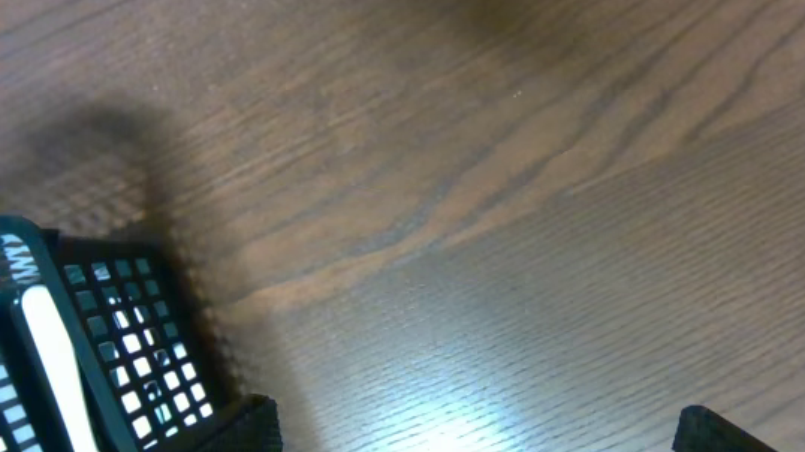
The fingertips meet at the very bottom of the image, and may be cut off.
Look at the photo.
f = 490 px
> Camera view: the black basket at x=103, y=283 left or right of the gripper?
Left
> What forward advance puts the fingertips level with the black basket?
Approx. 4.9 inches
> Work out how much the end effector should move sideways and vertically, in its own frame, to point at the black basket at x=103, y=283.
6.8 inches to the left, 1.2 inches down
